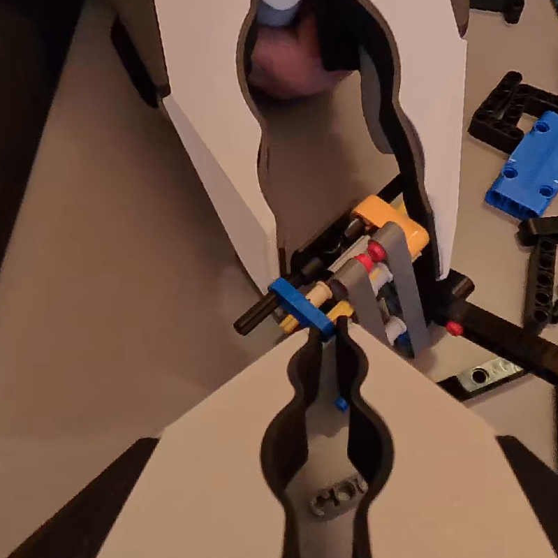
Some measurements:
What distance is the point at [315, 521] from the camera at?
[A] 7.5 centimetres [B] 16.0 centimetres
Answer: [B]
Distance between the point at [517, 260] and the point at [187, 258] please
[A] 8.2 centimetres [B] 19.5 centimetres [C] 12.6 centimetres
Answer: [C]
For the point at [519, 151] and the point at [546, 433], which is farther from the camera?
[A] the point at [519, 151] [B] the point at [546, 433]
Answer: [A]
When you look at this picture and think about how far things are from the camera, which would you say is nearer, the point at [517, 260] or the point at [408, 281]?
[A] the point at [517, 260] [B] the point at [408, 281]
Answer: [B]
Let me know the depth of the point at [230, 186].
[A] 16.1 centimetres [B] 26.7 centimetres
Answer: [A]
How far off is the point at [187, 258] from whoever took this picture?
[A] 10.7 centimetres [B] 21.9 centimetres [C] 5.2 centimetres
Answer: [B]
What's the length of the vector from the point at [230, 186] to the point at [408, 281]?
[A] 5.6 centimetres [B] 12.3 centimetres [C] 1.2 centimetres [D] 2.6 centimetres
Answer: [A]
